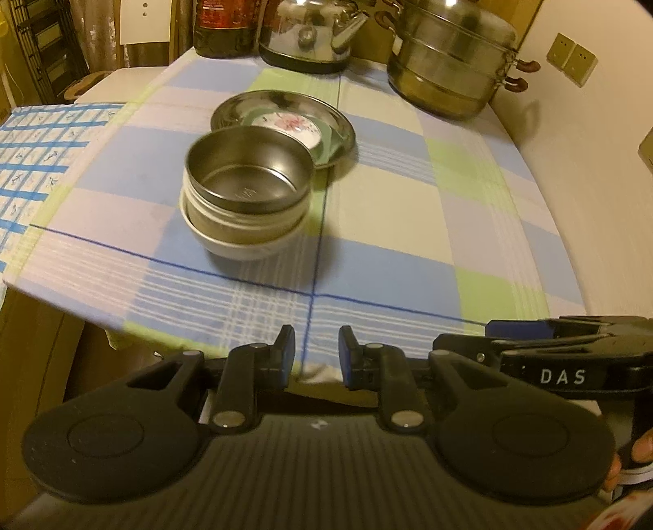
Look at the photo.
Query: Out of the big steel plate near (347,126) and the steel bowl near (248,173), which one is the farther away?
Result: It's the big steel plate.
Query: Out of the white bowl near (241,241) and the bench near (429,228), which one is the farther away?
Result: It's the bench.
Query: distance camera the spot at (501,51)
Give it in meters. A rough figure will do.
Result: About 0.42 m.
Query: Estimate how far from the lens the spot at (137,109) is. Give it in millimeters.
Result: Around 424 mm.
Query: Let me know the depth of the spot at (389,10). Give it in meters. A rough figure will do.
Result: Around 0.54 m.
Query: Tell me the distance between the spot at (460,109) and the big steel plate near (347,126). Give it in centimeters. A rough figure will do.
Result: I'd say 31 cm.
